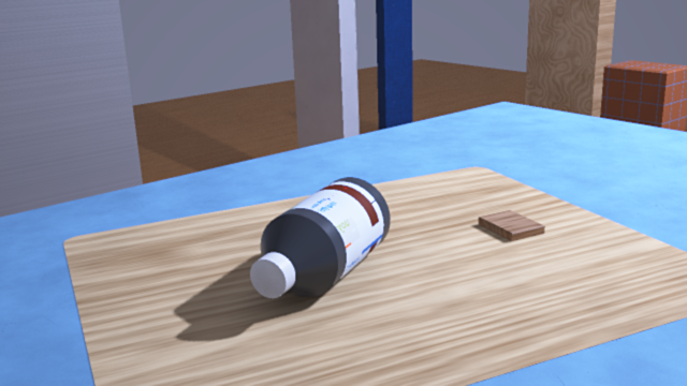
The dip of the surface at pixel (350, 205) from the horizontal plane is 37 degrees.
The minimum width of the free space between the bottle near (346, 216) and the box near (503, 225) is 11.0 cm.
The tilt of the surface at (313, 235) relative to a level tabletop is 52 degrees.
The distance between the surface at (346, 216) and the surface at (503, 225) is 17.9 cm.
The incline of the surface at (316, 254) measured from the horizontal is 71 degrees.
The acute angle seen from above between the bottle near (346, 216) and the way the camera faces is 27 degrees.
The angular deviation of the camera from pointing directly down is 72 degrees.
